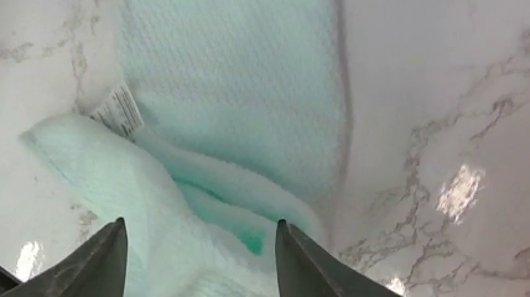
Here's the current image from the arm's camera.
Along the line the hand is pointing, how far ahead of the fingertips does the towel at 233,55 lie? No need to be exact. approx. 0.14 metres
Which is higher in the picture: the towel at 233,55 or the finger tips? the towel at 233,55
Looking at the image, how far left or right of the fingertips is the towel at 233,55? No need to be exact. 0.02 metres to the right
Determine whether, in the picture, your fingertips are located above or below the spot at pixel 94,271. above
